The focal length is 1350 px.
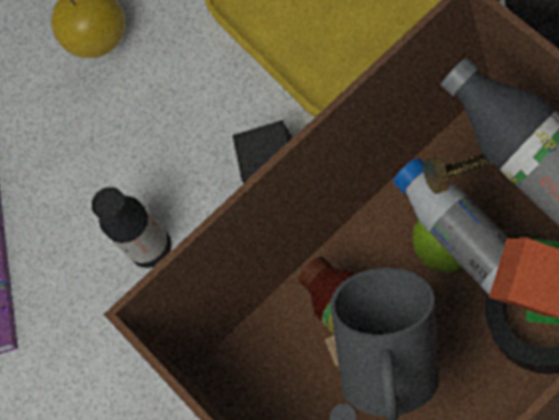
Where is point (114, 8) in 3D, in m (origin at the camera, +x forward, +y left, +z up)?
(1.343, 0.159, 0.196)

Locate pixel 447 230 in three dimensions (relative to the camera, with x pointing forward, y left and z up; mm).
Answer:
(1068, -133, -16)

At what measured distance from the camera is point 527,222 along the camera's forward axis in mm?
1185

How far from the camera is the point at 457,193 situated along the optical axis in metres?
1.08

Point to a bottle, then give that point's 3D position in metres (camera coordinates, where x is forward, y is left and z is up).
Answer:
[132,226], at (1.203, 0.128, -0.015)

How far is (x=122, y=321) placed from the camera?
1075 mm

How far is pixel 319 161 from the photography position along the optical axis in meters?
1.13

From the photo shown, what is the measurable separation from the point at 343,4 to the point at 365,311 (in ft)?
1.27

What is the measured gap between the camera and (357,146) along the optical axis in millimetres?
1156

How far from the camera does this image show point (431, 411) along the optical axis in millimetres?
1141

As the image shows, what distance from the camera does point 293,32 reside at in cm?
133.0

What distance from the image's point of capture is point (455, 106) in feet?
4.04
